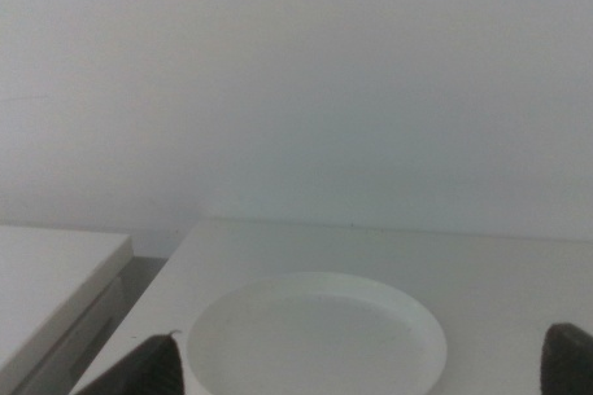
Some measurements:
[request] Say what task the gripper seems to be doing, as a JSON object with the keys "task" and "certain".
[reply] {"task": "moving over or reaching toward a round white dish on a white surface", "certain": false}
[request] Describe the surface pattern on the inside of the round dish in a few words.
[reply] Plain white, no visible pattern.
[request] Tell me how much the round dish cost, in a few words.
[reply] Can't tell from the photo.
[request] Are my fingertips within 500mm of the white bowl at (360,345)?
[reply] yes
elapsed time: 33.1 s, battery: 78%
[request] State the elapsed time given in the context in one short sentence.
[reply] The elapsed time is 33.1 s.
